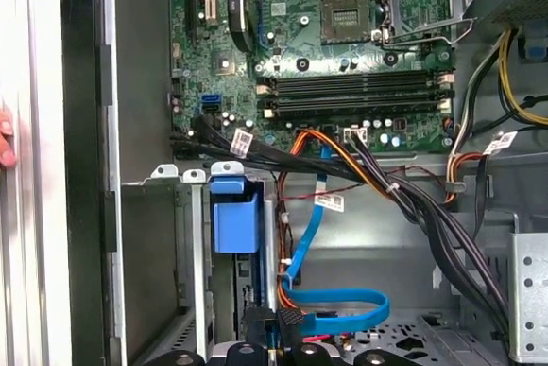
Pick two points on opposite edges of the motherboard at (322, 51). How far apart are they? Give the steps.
Real size ≈ 24.5 cm
Endpoints: (172, 51), (453, 51)
Size in the image = 453 − 172 = 281 px
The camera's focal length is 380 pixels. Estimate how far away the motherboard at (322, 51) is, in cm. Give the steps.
Depth = focal length × real size / size in the image = 380 × 24.5 / 281 = 33.1 cm
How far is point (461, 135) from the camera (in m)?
0.305
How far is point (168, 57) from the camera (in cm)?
34.2
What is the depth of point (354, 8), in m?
0.324
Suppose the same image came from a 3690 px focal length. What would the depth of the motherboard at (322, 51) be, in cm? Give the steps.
Depth = focal length × real size / size in the image = 3690 × 24.5 / 281 = 321.7 cm
